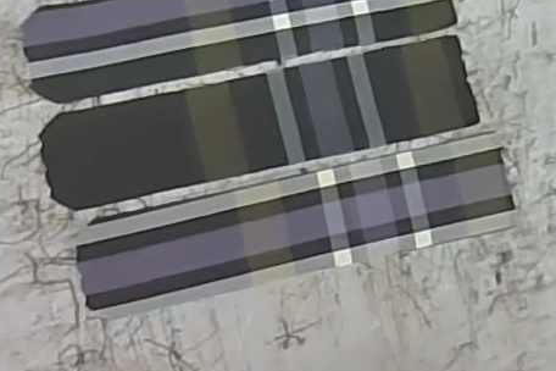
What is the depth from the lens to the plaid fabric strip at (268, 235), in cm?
24.5
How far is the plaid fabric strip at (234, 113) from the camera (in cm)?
24.9
